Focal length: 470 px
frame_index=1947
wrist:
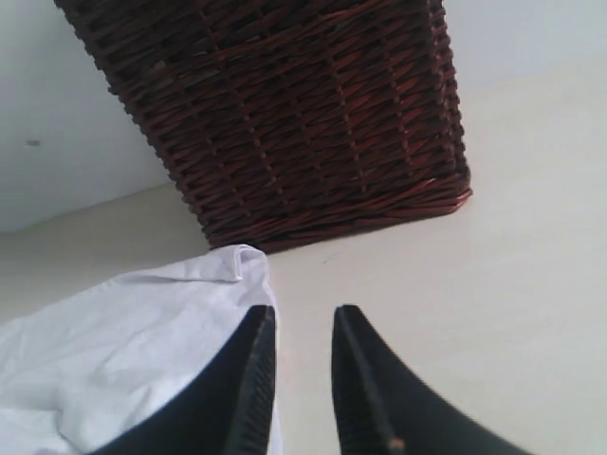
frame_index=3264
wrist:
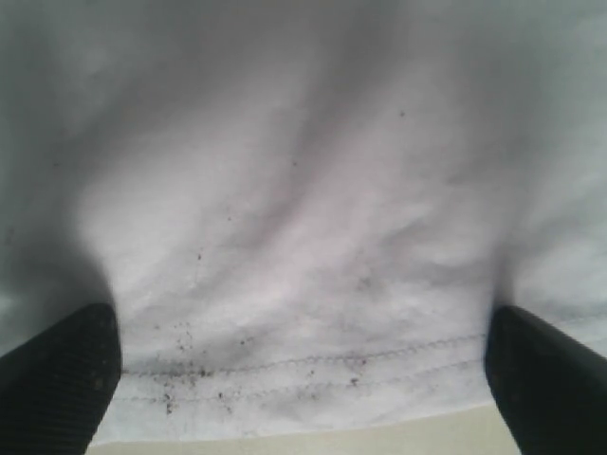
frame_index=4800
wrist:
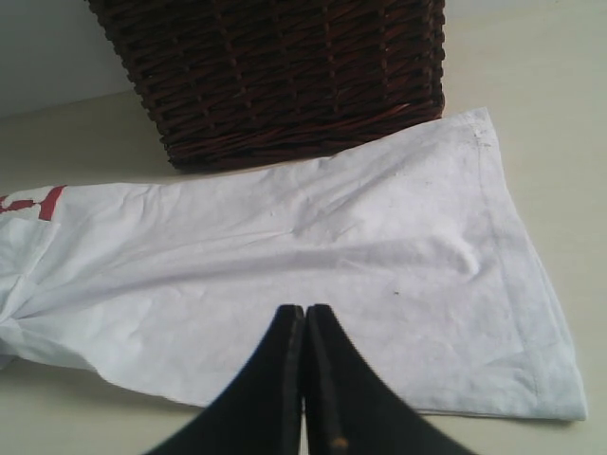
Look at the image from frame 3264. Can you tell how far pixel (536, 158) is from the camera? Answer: Depth: 11.2 centimeters.
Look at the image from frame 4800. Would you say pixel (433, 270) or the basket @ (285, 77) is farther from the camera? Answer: The basket @ (285, 77), by depth.
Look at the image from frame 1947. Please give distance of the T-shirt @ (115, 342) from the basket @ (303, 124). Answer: Around 27.9 centimeters, point to point.
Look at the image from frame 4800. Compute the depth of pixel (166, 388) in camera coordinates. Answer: I'd say 29.5 centimeters.
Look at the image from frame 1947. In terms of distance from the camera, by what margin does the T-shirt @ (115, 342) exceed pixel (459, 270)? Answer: Something like 7.0 centimeters.
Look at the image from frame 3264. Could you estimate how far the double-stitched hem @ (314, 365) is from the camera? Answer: About 12.1 centimeters.
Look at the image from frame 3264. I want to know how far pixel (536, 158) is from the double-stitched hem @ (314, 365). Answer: Roughly 7.5 centimeters in a straight line.
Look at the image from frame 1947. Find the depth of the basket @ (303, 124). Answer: The depth is 40.9 centimeters.
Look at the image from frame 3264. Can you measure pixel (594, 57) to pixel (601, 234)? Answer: About 4.2 centimeters.
